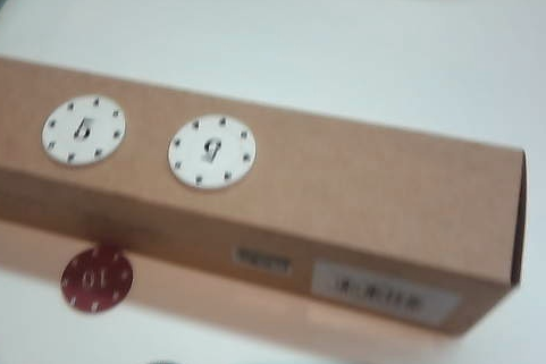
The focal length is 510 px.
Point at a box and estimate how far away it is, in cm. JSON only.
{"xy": [392, 222], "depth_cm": 20.3}
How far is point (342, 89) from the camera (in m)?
0.318
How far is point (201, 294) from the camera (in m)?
0.270
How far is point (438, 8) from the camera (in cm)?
33.8
